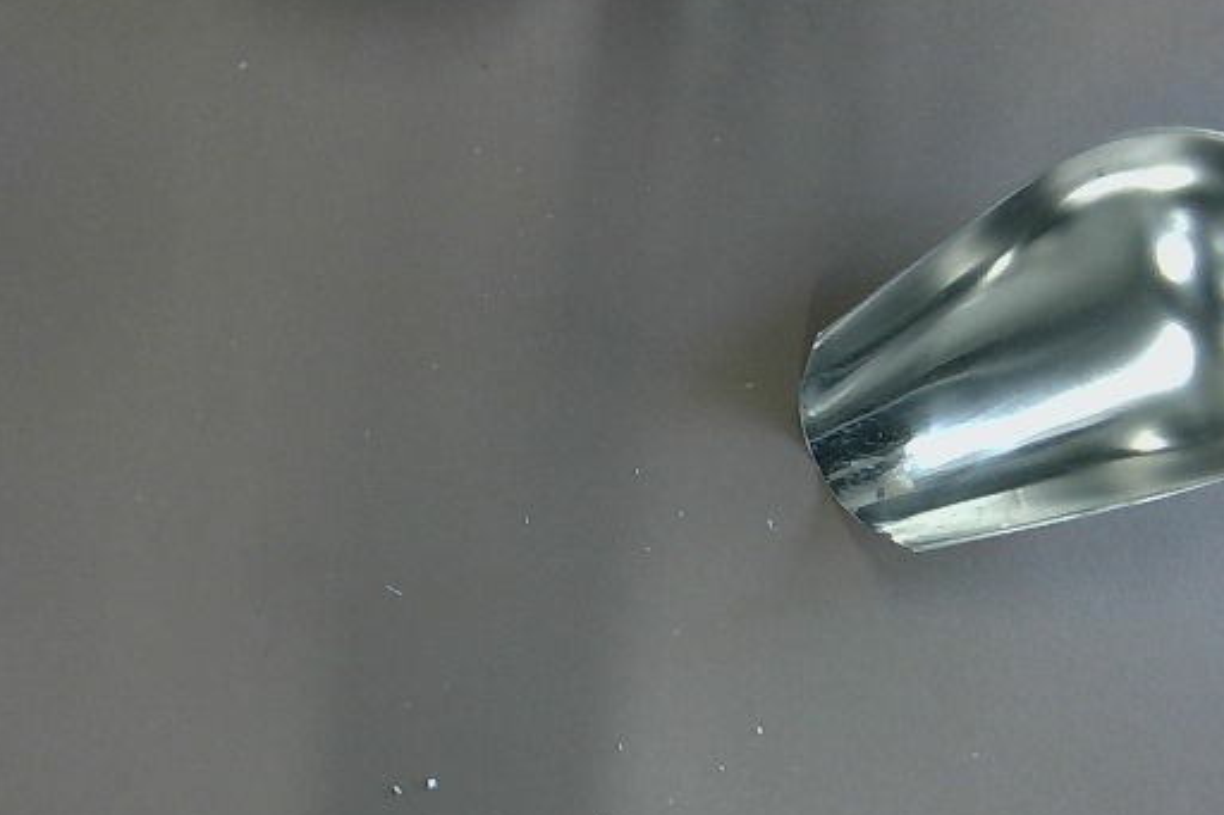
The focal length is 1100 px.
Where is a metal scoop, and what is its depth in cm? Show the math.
Position in the image: (1076, 342)
Edges: (1064, 162), (1149, 500)
Size in pixels = sqrt((1149 - 1064)**2 + (500 - 162)**2) = 349 px
Physical size ~ 9.8 cm
Distance from the camera = focal length * physical size / size in pixels = 1100 * 9.8 / 349 = 30.9 cm
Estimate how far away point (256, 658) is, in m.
0.347
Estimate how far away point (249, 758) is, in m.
0.346
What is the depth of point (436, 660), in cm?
34.4
